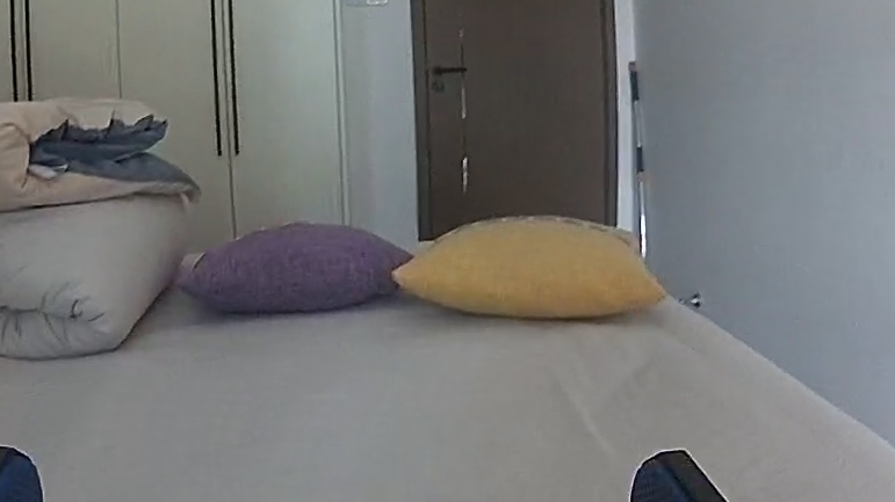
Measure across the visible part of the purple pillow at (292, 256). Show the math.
Physical size ≈ 17.0 cm
Edge pixels: (291, 223), (296, 314)
Size in pixels = √((296 − 291)² + (314 − 223)²) = 91 px
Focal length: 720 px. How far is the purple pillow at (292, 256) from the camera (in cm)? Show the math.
Distance from the camera = focal length × physical size / size in pixels = 720 × 17.0 / 91 = 134.5 cm
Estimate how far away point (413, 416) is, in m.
0.908
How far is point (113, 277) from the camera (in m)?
1.108
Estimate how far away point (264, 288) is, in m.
1.298
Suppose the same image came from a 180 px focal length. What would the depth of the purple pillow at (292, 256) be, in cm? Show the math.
Distance from the camera = focal length × physical size / size in pixels = 180 × 17.0 / 91 = 33.6 cm
